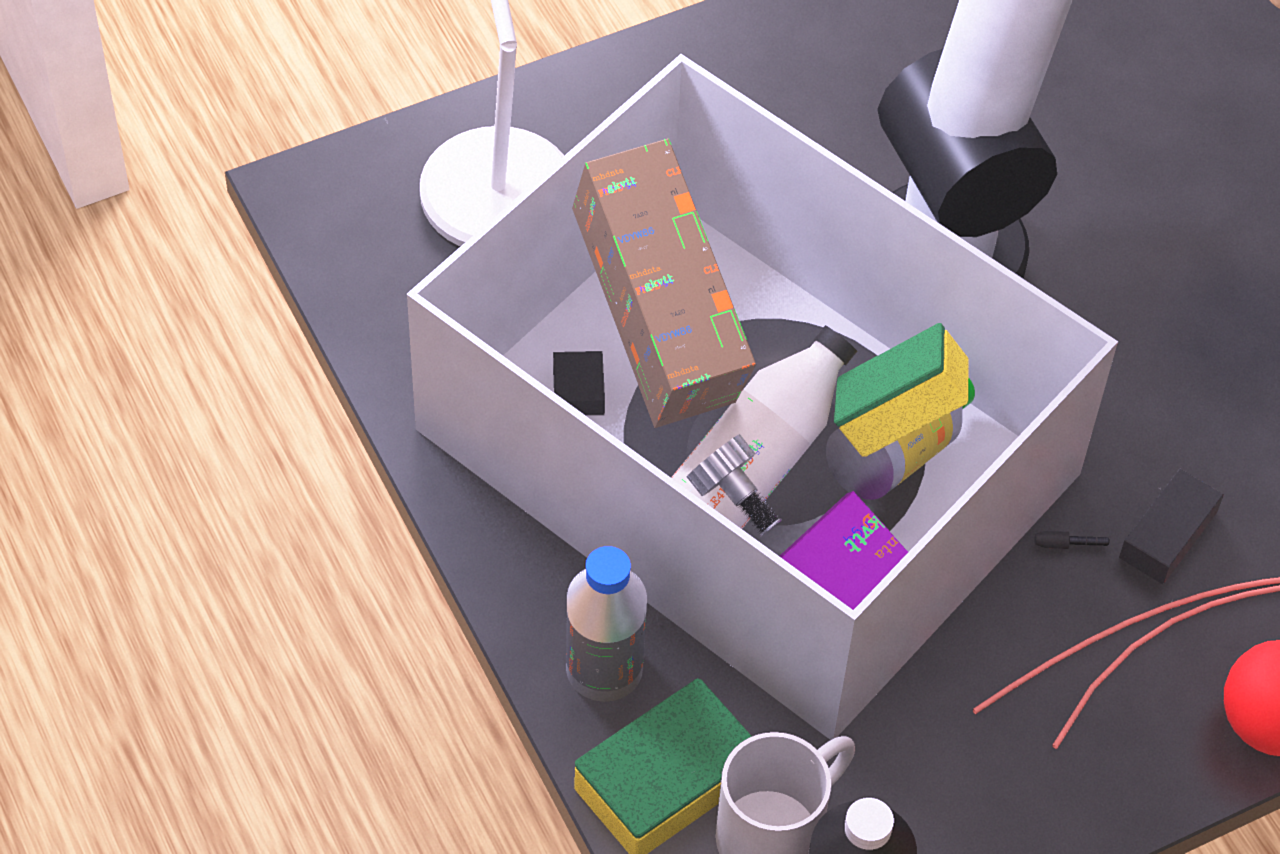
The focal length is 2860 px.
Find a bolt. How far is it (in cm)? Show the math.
Position in the image: (734, 481)
Endpoints: (712, 454), (771, 528)
Apparent size = √((771 − 712)² + (528 − 454)²) = 95 px
Physical size ≈ 6.7 cm
Distance = focal length × physical size / apparent size = 2860 × 6.7 / 95 = 201.7 cm
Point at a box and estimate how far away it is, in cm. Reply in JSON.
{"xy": [846, 551], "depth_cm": 203.3}
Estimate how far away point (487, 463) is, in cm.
210.3
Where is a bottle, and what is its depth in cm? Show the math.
Position in the image: (774, 419)
Endpoints: (740, 394), (807, 448)
Apparent size = √((807 − 740)² + (448 − 394)²) = 86 px
Physical size ≈ 6.1 cm
Distance = focal length × physical size / apparent size = 2860 × 6.1 / 86 = 202.9 cm
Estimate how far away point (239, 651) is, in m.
2.94
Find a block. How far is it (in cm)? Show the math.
Position in the image: (580, 380)
Endpoints: (554, 383), (603, 383)
Apparent size = 603 − 554 = 49 px
Physical size ≈ 3.7 cm
Distance = focal length × physical size / apparent size = 2860 × 3.7 / 49 = 216.0 cm
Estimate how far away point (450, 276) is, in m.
2.04
